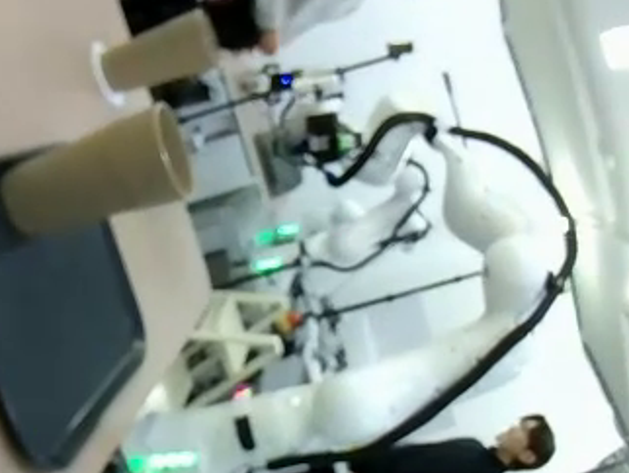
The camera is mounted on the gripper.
As seen in the photo, which lies farther from the camera: pixel (161,309) or pixel (254,286)? Pixel (254,286).
As seen in the photo, which lies farther from the camera: pixel (186,169) or pixel (393,137)? Pixel (393,137).
As seen in the photo, which lies farther from the camera: pixel (526,284) or pixel (264,327)? Pixel (264,327).
Let me know the depth of pixel (36,296). A rough figure will do. About 60 cm.
Length of the straight line joining pixel (526,284) and pixel (254,286)? A rough figure will do. About 163 cm.
